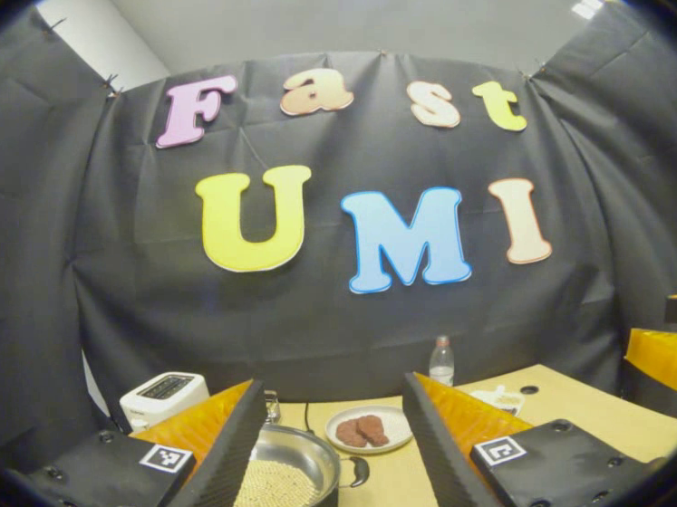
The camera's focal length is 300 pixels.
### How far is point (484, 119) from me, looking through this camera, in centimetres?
89.8 centimetres from the camera.

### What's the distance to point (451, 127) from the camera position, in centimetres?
88.9 centimetres.

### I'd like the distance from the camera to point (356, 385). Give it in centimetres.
77.6 centimetres, roughly.

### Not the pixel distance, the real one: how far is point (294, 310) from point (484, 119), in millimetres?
I get 1034 millimetres.

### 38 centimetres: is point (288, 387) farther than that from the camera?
yes

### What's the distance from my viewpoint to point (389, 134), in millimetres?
I'd estimate 878 millimetres.

